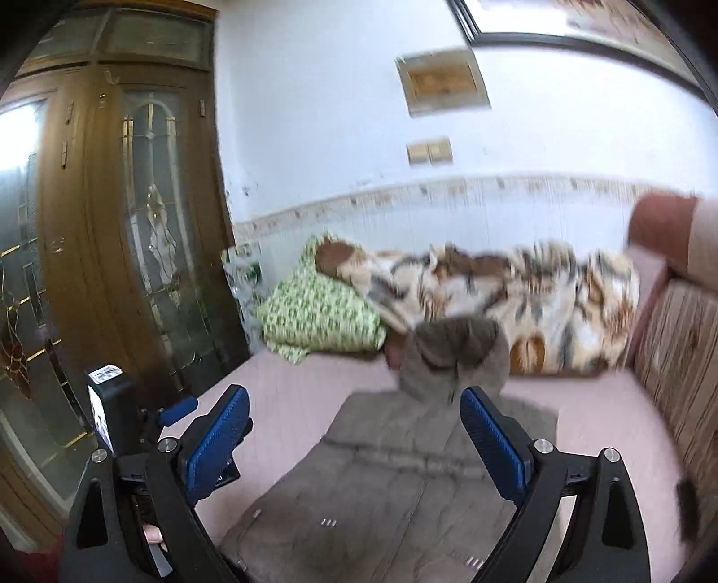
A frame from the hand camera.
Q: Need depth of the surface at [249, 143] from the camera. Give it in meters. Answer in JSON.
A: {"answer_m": 1.218}
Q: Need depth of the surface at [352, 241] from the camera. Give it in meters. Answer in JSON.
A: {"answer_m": 1.165}
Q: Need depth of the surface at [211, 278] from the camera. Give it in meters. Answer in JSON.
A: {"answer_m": 1.252}
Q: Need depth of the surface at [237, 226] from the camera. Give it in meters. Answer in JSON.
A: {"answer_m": 1.357}
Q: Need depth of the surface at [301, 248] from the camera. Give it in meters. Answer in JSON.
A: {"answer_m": 1.290}
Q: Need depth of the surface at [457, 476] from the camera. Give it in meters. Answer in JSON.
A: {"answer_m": 0.417}
